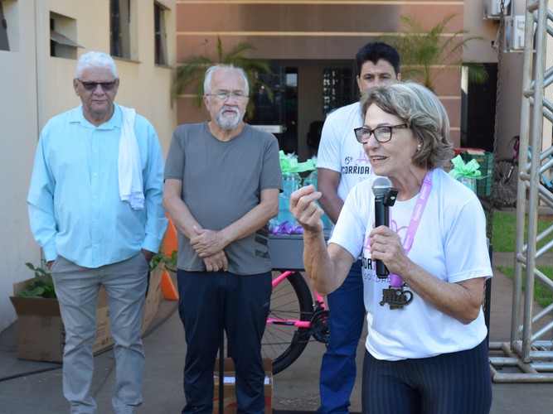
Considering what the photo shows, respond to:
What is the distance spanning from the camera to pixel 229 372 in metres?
4.26

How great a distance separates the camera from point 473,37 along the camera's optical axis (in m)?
13.7

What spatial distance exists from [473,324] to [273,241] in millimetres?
2304

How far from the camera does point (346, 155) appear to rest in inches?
156

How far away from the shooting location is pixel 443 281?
2287 mm

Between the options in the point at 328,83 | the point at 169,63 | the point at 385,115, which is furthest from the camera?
the point at 328,83

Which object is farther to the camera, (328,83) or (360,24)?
(328,83)

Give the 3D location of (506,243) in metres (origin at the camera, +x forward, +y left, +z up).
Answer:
(10.08, -2.96, -0.47)

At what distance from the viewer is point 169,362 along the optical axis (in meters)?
5.42

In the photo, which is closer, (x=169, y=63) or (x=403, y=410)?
(x=403, y=410)

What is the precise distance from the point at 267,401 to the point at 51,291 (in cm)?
200

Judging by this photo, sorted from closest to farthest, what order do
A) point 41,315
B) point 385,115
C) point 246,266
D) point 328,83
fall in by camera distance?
point 385,115 < point 246,266 < point 41,315 < point 328,83

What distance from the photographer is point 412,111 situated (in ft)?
7.65

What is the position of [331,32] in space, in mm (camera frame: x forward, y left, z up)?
(13485, -938, 2991)

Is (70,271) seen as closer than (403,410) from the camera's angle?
No

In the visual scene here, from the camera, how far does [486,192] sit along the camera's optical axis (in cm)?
1393

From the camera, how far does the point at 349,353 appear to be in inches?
155

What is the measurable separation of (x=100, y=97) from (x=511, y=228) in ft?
28.2

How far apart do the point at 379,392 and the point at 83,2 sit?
6.29 metres

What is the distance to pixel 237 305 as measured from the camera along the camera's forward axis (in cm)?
388

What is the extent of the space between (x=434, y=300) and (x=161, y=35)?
438 inches

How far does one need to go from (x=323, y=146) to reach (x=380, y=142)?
1655 mm

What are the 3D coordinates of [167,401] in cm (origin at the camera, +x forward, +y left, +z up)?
(471, 65, -116)
